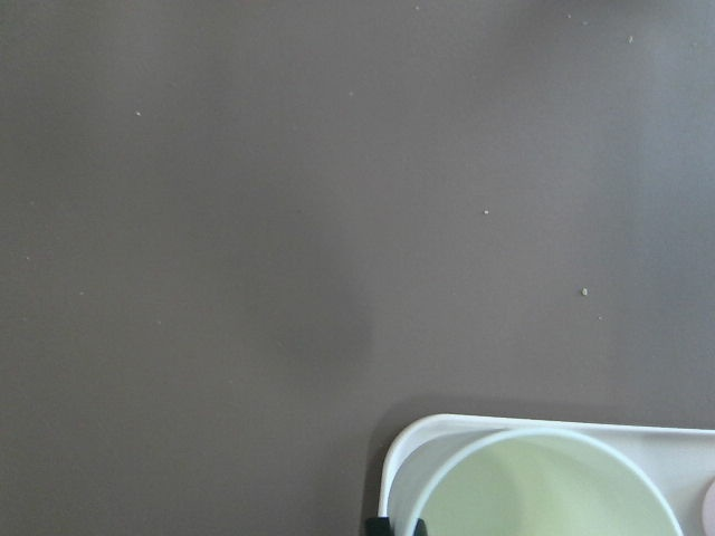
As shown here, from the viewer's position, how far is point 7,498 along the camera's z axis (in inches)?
10.10

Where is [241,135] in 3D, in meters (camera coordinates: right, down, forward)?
(-0.064, -0.075, 0.288)

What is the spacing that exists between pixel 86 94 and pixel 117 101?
0.052 feet

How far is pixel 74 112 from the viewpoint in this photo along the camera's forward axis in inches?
10.76

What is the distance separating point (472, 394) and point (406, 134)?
0.515 feet

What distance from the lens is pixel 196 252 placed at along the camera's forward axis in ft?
0.919

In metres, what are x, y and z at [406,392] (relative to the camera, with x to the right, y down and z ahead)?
(0.027, 0.069, 0.296)

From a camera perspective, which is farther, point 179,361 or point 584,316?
point 584,316

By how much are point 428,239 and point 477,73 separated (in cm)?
10.7

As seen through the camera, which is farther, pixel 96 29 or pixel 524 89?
pixel 524 89

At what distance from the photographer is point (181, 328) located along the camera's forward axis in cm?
27.6

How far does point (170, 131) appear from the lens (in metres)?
0.281

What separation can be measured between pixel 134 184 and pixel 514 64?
23.5cm

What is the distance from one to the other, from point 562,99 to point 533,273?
111 mm

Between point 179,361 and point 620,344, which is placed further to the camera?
point 620,344

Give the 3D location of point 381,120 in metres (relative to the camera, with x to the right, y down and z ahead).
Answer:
(0.014, -0.088, 0.303)

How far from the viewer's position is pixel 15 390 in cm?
26.0

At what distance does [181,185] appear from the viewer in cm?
28.1

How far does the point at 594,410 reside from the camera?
12.44 inches

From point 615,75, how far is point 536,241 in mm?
123

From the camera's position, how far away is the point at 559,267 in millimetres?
318
